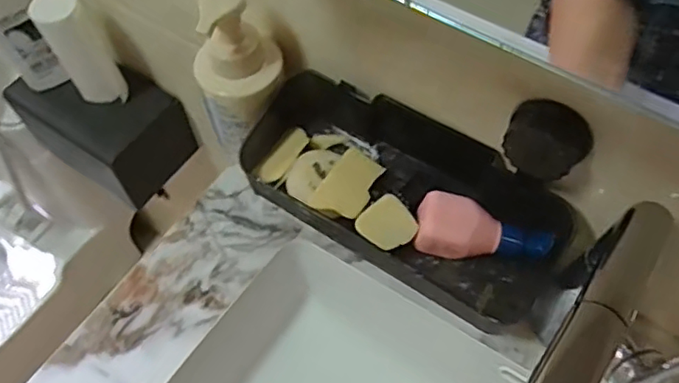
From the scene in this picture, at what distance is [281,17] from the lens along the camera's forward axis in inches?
19.90

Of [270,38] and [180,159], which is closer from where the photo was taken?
[270,38]

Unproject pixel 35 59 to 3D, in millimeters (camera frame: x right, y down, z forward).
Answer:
(-379, -165, 738)

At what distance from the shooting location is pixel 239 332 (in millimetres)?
563

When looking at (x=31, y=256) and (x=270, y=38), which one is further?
(x=31, y=256)

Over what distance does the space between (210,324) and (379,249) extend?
0.571 feet

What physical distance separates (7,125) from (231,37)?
71.2 cm

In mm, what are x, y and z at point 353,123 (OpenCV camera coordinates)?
(13, -65, 561)

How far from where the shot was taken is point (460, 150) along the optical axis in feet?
1.875

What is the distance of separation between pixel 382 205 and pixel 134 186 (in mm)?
432

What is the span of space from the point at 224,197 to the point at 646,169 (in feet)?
1.283

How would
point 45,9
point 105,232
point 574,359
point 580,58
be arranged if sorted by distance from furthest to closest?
1. point 105,232
2. point 45,9
3. point 580,58
4. point 574,359

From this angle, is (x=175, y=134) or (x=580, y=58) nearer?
(x=580, y=58)

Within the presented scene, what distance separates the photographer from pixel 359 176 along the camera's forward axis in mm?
491

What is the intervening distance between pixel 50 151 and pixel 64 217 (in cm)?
20.9

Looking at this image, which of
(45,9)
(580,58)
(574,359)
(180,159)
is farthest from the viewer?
(180,159)

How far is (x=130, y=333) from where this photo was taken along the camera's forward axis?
524 millimetres

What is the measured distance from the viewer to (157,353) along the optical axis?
1.688 ft

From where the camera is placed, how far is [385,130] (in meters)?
0.559

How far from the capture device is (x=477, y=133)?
1.703 feet

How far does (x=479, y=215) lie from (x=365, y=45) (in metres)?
0.173

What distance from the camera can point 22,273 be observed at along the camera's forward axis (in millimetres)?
1227

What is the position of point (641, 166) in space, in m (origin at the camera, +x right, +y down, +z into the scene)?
(0.251, -0.021, 0.484)
